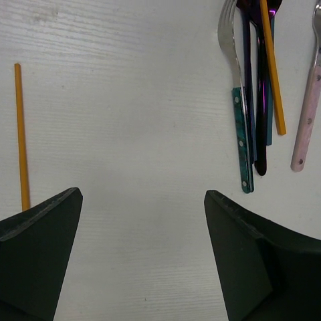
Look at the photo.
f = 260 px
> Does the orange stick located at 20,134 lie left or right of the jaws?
The answer is left.
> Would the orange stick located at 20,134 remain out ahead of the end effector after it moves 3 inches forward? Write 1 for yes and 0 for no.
1
